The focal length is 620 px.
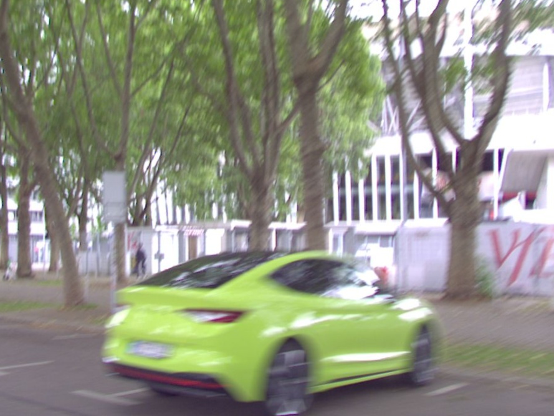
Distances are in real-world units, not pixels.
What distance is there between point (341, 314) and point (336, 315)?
0.09 m

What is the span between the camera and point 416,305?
307 inches

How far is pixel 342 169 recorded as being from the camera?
206ft

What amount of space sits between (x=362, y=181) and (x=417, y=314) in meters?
55.2

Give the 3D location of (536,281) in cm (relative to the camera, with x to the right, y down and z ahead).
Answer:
(870, 245, 2205)

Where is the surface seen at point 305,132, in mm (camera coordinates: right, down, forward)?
(484, -1318, 11403)

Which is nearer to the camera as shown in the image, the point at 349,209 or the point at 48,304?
the point at 48,304

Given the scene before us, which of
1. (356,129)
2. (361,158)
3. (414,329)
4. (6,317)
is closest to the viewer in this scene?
(414,329)

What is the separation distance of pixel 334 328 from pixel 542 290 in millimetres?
17816

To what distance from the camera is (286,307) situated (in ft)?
18.9

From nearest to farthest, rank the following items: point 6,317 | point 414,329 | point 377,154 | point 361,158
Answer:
point 414,329, point 6,317, point 361,158, point 377,154

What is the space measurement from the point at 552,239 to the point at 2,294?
804 inches

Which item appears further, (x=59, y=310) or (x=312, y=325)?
(x=59, y=310)

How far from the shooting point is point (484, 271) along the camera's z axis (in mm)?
17866

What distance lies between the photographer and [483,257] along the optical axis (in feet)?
58.4

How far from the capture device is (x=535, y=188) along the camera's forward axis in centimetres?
6415

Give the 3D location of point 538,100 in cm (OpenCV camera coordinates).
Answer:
(2985, -1200, 7654)

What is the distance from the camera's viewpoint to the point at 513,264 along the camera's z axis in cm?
2254

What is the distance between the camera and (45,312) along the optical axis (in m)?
16.5

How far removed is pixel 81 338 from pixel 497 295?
11243 millimetres

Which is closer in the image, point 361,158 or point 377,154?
point 361,158

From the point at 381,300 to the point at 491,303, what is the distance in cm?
1119

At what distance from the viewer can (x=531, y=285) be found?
22.1 metres
